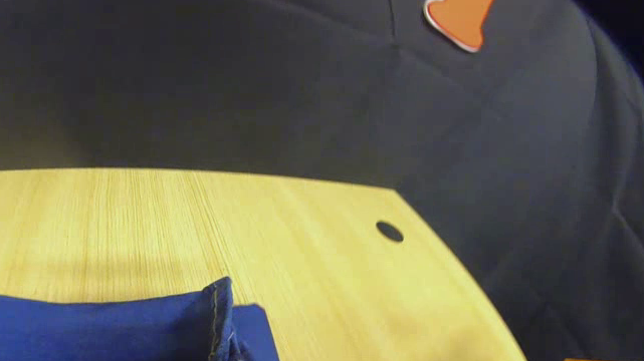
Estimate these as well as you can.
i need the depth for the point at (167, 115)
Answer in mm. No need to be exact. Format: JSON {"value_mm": 387}
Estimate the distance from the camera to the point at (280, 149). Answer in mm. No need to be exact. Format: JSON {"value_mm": 514}
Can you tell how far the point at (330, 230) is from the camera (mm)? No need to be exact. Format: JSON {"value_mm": 479}
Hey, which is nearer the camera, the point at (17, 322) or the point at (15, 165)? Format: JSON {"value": "point at (17, 322)"}
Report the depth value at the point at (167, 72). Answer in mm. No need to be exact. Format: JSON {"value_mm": 343}
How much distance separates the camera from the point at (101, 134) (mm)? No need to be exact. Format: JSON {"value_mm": 359}
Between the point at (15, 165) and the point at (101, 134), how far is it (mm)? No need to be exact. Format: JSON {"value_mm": 155}
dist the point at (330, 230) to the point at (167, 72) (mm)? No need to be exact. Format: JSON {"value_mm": 333}
